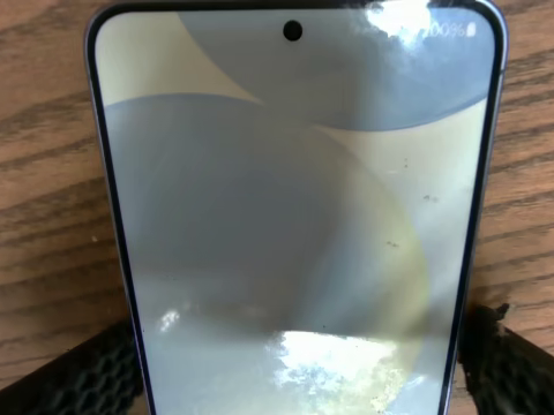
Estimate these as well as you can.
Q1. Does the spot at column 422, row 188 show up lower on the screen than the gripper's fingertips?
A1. no

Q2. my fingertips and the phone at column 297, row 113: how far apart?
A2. 5.7 centimetres

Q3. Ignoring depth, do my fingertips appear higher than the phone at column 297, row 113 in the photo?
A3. no

